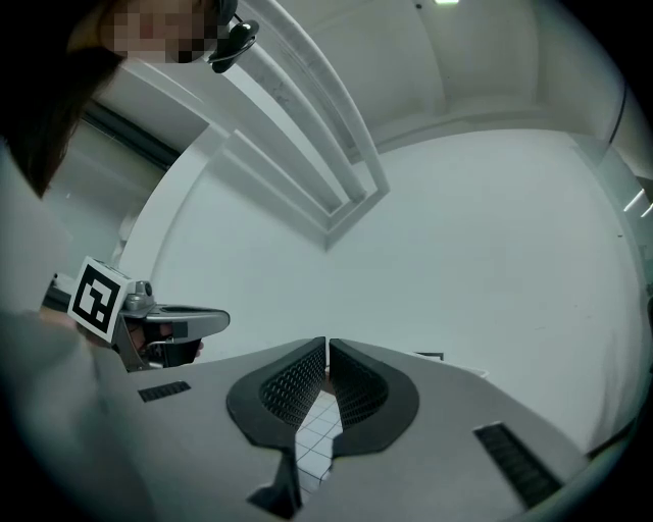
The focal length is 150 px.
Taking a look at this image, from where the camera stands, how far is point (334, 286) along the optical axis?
1.030 meters

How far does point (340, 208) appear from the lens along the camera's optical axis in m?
1.265

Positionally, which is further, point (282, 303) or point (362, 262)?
point (362, 262)

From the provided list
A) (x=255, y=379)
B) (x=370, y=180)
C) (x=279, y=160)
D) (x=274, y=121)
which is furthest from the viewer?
(x=370, y=180)

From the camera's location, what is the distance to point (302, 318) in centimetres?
88.2

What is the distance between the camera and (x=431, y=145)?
95.0 cm

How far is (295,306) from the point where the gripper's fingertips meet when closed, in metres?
0.796

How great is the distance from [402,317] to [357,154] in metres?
1.822

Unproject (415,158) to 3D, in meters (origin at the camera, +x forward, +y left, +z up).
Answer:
(0.998, -0.701, 0.812)

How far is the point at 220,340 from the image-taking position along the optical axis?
491 mm

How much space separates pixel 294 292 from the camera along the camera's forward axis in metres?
0.865

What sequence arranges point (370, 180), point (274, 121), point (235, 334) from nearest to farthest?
point (235, 334)
point (274, 121)
point (370, 180)

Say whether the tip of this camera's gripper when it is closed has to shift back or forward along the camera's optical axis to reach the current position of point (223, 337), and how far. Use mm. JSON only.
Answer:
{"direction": "forward", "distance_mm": 396}

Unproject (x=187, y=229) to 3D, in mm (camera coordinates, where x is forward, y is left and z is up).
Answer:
(449, 520, 113)

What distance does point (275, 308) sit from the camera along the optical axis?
743 mm

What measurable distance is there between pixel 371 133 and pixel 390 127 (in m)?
0.242

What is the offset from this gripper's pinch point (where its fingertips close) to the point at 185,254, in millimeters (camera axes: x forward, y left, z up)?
(331, 505, 74)

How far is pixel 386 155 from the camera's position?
3.898 ft

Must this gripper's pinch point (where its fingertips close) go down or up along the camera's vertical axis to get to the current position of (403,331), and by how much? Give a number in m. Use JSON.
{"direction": "down", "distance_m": 0.312}

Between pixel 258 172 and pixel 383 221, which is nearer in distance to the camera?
pixel 258 172

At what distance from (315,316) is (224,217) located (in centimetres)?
77.6

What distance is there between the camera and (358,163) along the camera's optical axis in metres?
1.354

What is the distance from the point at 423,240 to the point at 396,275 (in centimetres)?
26.3

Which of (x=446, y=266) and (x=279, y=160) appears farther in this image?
(x=279, y=160)

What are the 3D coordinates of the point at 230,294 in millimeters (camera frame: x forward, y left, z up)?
(565, 400, -139)

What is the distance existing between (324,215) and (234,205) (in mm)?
758

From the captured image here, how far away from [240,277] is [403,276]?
2.683 feet
